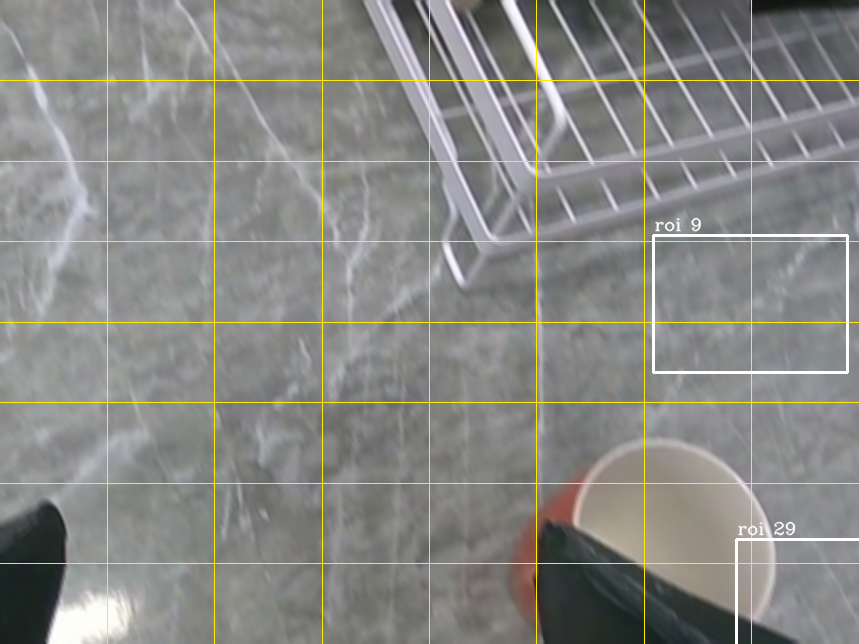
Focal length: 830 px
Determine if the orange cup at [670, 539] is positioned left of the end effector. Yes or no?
no
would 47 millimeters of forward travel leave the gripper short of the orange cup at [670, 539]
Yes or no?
yes
